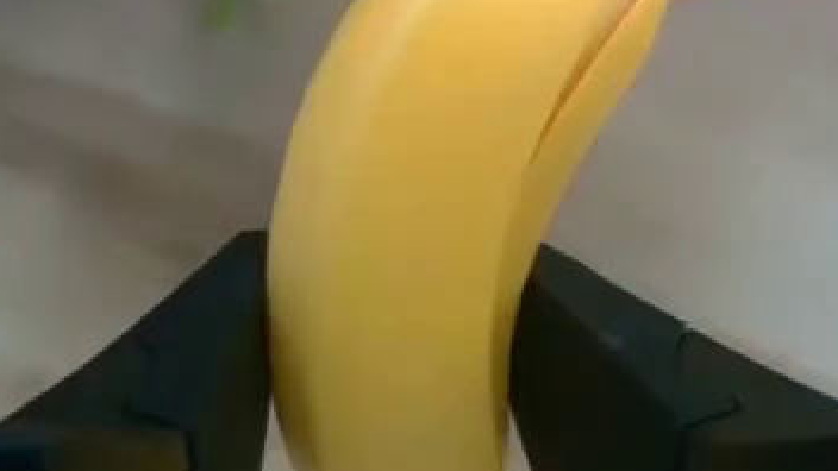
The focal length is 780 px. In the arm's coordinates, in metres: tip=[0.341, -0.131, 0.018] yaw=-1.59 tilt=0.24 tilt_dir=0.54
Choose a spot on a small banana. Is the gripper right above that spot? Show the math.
Small banana: pixel (463, 255)
Spot straight below the gripper: (402, 262)
Offset right in the picture ≈ 0.008 m
Offset up in the picture ≈ 0.010 m
Picture right, in the arm's axes = (cos(yaw), sin(yaw)) = (cos(-1.59), sin(-1.59)) = (-0.019, -1.000)
Picture up, in the arm's axes = (-sin(yaw), cos(yaw)) = (1.000, -0.019)
Move = offset right × picture right + offset up × picture up = 0.008 × (-0.019, -1.000) + 0.010 × (1.000, -0.019) = (0.010, -0.008) m
Goal = tip + move = (0.341, -0.131) + (0.010, -0.008) = (0.351, -0.139) m
Distance to move = √(0.010² + (-0.008)²) = 0.013 m
Lined up (within 0.02 m)? 0.013 < 0.02, so yes
